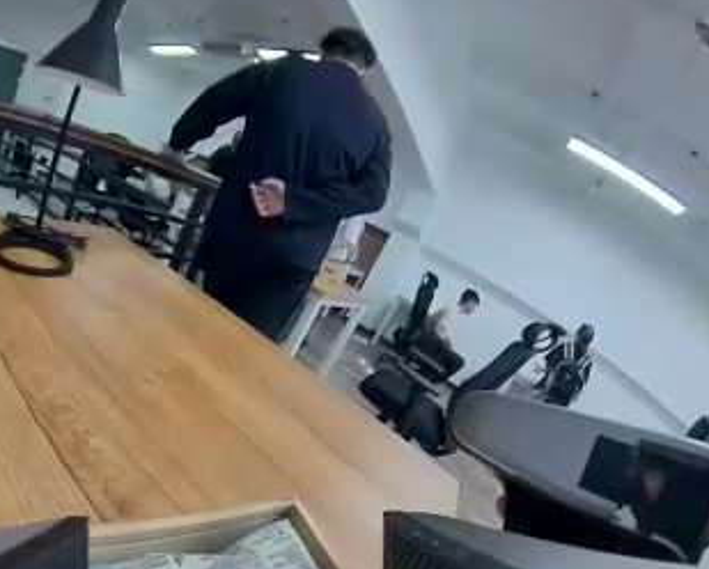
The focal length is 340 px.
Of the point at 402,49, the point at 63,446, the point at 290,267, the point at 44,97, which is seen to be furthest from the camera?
the point at 44,97

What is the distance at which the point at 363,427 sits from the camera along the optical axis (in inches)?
20.05

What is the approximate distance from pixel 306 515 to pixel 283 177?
103.8 cm

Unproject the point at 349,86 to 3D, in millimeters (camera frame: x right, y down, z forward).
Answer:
(15, -651, 1136)

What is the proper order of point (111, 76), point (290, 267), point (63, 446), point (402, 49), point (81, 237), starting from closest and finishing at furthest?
point (63, 446) < point (111, 76) < point (81, 237) < point (290, 267) < point (402, 49)

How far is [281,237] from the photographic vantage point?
1.109 meters

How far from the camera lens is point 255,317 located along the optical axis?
121.1 centimetres

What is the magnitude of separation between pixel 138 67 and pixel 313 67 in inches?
244.45

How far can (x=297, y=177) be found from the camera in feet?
3.574

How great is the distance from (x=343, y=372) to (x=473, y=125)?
3510 millimetres

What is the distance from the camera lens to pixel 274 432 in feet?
1.202

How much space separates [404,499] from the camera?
0.394m

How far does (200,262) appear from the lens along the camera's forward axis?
4.008 feet

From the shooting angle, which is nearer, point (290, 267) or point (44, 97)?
point (290, 267)

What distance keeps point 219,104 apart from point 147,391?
3.557 ft

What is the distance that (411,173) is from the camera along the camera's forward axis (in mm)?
4268

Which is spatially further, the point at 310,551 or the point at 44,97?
the point at 44,97

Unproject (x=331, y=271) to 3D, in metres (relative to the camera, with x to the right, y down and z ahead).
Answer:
(-0.135, -0.078, 2.153)

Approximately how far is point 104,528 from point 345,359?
340.4 centimetres

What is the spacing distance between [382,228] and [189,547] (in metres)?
4.818

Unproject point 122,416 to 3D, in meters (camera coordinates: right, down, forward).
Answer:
(-0.202, 0.116, 0.247)

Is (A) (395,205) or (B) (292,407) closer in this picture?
(B) (292,407)

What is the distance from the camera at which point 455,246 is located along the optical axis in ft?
14.898
